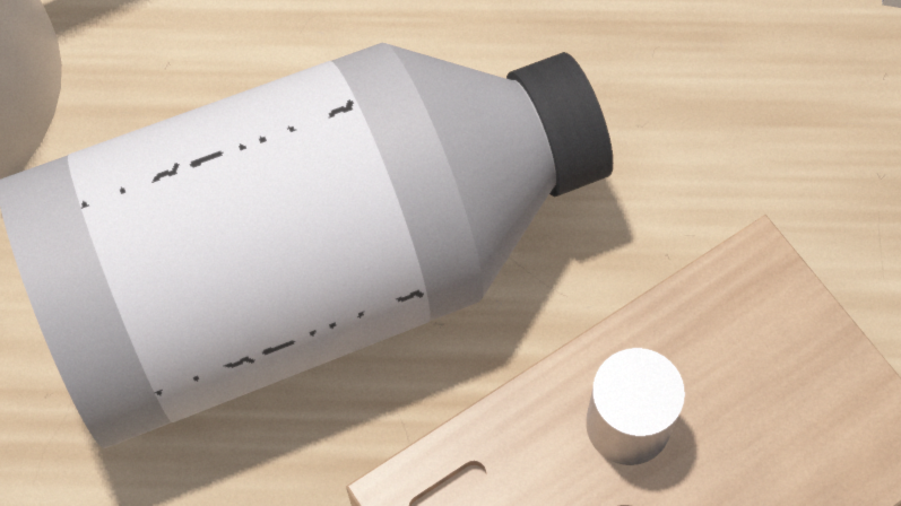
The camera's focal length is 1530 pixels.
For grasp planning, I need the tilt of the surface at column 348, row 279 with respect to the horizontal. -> Approx. 55 deg.
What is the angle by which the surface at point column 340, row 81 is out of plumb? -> Approx. 63 deg.
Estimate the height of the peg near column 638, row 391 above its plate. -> Approx. 23 millimeters.
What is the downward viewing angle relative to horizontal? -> Approx. 67 deg.
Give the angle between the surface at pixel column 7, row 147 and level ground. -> Approx. 90 deg.
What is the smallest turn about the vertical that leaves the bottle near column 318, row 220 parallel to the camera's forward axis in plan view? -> Approx. 69 deg.
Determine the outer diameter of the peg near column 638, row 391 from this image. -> Approx. 19 millimeters.
